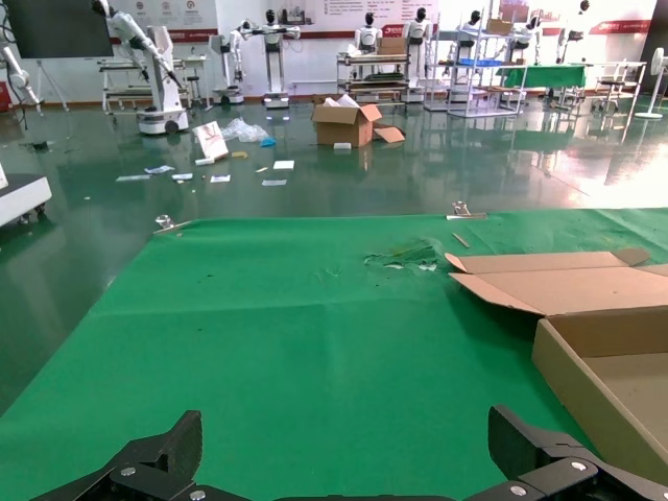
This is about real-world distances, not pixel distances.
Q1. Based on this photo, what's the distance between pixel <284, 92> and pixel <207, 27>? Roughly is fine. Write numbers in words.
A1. one hundred twenty-one centimetres

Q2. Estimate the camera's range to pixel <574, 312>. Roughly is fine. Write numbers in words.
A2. forty-two centimetres

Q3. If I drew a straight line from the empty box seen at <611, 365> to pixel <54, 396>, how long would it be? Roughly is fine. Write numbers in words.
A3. fifty-seven centimetres

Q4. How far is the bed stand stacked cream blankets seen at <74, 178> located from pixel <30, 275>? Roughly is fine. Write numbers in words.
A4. bed stand stacked cream blankets not found

